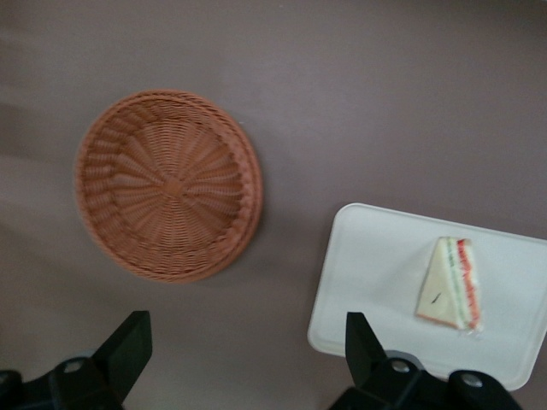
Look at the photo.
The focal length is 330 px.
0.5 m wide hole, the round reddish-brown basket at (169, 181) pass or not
yep
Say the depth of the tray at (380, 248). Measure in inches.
21.3 in
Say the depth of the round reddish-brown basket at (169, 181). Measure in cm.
53.4 cm
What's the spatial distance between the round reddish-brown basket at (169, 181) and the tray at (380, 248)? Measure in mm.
359 mm
